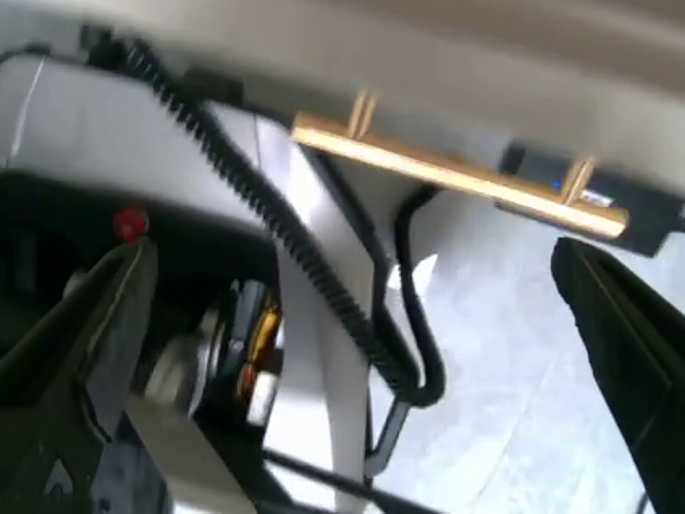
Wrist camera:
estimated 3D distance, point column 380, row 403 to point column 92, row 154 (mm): 380
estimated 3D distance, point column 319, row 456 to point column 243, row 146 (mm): 327
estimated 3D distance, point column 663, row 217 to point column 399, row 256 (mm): 319
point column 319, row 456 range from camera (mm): 543
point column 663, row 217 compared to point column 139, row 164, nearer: point column 139, row 164
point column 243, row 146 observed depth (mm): 416
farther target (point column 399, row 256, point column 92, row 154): point column 399, row 256
